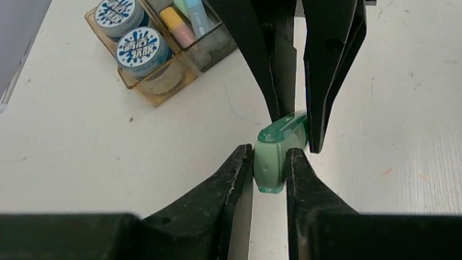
Work out how far the gripper fingertips are from the pastel green marker at pixel column 286, row 134. Use m.
-> 0.011 m.
how far ahead of the gripper tips is the yellow cap at pixel column 172, row 19 along its axis
A: 0.364 m
B: 0.232 m
C: 0.148 m
-> A
Tell me if the yellow cap at pixel column 172, row 19 is further right than the fingers.
A: Yes
B: No
-> B
